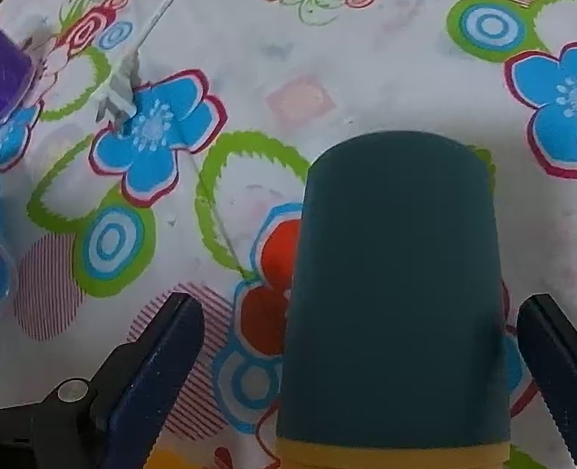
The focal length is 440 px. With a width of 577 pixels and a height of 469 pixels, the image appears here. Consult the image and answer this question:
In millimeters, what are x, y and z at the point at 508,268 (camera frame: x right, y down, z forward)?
(84, 15, 154)

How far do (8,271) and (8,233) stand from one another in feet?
0.130

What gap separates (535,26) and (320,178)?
16.7 cm

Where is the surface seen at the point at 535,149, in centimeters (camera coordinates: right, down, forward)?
(10.8, -3.6, 17.0)

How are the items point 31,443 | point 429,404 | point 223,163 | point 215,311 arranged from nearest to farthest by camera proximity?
1. point 31,443
2. point 429,404
3. point 215,311
4. point 223,163

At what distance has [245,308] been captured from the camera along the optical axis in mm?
173

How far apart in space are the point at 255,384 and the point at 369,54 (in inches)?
6.54

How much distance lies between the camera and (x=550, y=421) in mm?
129

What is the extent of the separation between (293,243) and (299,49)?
11.1cm

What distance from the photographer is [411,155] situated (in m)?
0.124

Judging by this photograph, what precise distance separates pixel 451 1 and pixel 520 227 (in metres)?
0.143

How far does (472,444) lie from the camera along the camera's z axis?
91 mm

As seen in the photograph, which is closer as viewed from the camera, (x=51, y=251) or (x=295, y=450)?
(x=295, y=450)

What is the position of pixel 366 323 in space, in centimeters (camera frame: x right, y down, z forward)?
(1.9, 2.2, 10.6)

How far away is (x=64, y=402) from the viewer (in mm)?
74

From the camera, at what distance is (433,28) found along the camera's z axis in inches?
8.22

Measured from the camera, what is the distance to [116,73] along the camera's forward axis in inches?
8.92

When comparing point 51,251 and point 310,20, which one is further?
point 310,20

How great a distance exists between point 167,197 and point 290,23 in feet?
0.398

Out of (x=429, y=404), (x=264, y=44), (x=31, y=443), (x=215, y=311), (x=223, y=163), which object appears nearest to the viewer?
(x=31, y=443)

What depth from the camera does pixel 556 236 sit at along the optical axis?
0.504ft

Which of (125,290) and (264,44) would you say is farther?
(264,44)

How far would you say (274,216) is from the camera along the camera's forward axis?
0.611 ft
